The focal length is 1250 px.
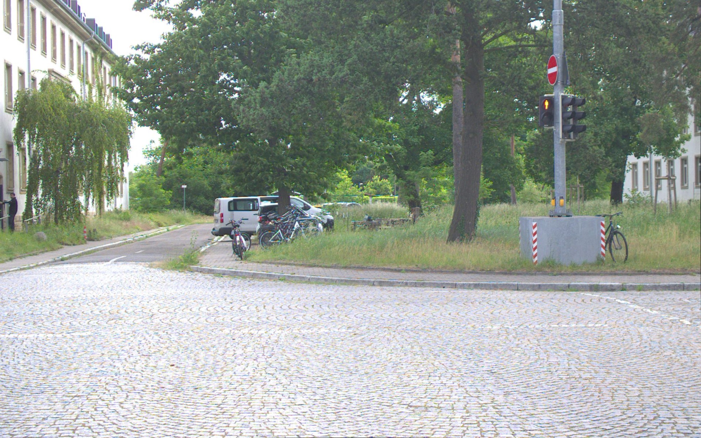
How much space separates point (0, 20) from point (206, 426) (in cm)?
4547

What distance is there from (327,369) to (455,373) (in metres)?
1.16

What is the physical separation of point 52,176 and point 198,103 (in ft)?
42.7

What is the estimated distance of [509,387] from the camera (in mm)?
10222

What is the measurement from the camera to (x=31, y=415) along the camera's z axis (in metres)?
8.94

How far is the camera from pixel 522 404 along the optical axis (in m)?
9.27

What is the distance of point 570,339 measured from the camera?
13369 mm

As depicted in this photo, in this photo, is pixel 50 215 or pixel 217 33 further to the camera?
pixel 50 215

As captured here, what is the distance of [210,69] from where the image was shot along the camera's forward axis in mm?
44734

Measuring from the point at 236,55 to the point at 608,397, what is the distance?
40731 millimetres

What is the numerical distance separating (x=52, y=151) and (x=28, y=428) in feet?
163

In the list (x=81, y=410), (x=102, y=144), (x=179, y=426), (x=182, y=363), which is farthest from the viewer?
(x=102, y=144)

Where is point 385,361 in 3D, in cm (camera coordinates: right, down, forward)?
(35, 137, 1175)

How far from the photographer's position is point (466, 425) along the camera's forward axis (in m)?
8.38

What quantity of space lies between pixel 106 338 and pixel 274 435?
614cm

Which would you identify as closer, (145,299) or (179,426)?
(179,426)

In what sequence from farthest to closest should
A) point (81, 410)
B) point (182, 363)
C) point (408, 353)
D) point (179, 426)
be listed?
point (408, 353) → point (182, 363) → point (81, 410) → point (179, 426)

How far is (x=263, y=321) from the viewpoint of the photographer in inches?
611

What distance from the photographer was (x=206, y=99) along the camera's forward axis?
144ft

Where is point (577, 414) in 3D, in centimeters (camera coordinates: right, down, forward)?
(162, 140, 884)

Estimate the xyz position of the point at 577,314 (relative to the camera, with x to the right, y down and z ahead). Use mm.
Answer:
(2923, 1272, 15946)

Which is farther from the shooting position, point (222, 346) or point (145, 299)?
point (145, 299)

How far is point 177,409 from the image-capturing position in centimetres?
902
